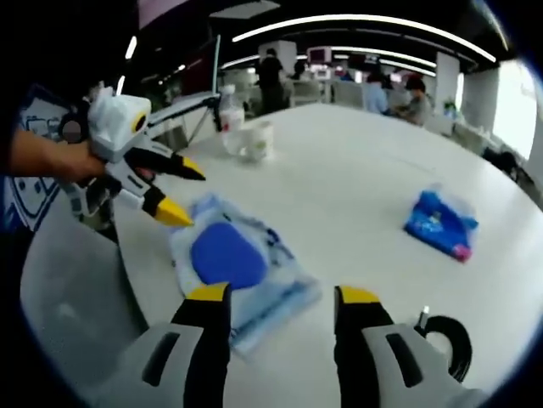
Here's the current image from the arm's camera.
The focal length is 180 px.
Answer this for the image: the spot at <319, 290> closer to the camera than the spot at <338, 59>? yes
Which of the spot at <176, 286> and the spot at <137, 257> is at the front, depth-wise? the spot at <176, 286>
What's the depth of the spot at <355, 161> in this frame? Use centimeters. 37.2cm
